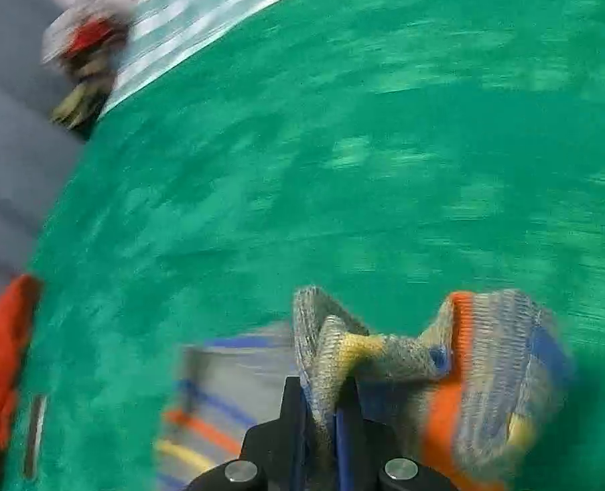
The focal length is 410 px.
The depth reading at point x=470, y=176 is 27.3 centimeters.
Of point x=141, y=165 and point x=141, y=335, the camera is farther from point x=141, y=165.
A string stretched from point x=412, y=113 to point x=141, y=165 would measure 56.5 centimeters.
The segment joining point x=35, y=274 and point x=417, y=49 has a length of 106.1 centimeters.
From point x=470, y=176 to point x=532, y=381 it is 20.0 centimeters.
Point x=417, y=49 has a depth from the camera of 39.2 centimeters.
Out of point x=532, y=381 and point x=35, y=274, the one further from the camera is point x=35, y=274.
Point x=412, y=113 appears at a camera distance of 34.5 centimeters.
